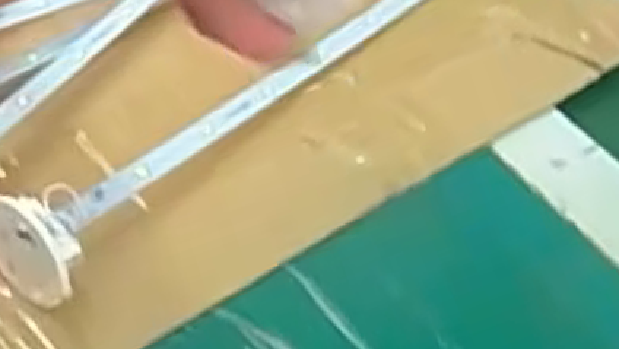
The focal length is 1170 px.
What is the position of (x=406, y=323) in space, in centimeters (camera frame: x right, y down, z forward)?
(3.2, 4.9, 38.9)

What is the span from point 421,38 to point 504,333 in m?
0.15

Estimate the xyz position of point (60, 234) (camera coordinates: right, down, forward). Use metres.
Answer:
(-0.078, 0.019, 0.366)

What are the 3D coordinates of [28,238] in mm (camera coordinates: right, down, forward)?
(-87, 20, 358)

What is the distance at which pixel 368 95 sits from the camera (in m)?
0.46

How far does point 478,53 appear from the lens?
0.49m

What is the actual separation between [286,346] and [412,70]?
143mm

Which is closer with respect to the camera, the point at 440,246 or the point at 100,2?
the point at 440,246

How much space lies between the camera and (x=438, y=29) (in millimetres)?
492

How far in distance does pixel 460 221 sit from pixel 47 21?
17.7 cm

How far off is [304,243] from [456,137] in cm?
8.1

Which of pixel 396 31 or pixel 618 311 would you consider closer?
pixel 618 311

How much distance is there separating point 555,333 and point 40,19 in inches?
8.90

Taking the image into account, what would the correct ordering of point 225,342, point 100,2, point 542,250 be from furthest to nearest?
point 100,2, point 542,250, point 225,342

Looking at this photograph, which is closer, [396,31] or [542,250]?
[542,250]

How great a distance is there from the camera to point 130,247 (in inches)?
15.60

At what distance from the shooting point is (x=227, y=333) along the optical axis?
1.248 feet

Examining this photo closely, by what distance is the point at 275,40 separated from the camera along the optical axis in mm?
233

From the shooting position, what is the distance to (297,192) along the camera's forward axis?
0.42 meters

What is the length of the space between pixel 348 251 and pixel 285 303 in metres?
0.03

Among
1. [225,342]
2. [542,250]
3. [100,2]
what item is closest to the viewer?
[225,342]

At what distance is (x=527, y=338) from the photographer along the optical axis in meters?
0.39

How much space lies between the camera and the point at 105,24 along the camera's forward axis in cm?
45.6
